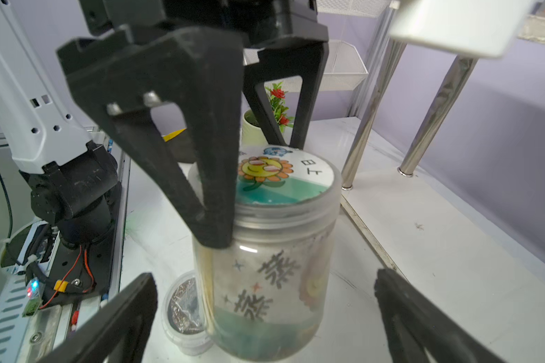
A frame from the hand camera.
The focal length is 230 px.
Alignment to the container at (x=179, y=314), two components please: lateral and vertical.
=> left: 9.1 centimetres; down: 16.8 centimetres
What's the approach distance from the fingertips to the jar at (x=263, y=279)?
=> ~0.5 centimetres
